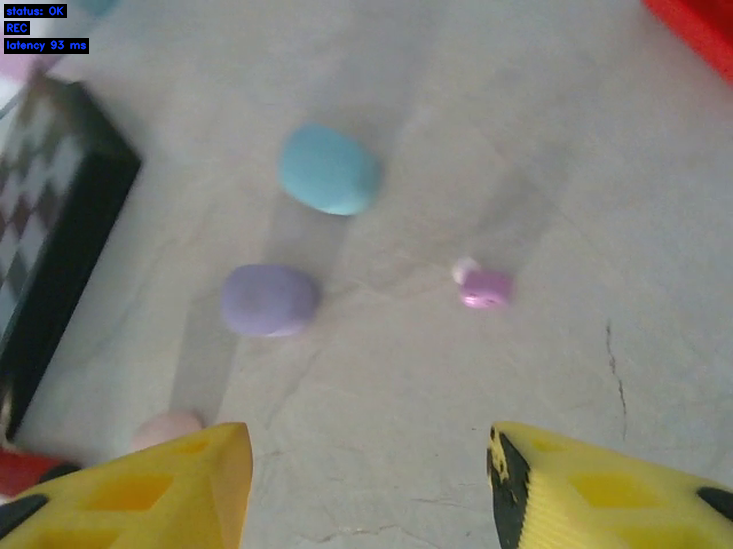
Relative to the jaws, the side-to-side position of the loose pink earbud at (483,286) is 5.0 centimeters to the right.
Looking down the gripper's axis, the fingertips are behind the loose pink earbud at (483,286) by 10.2 centimeters.
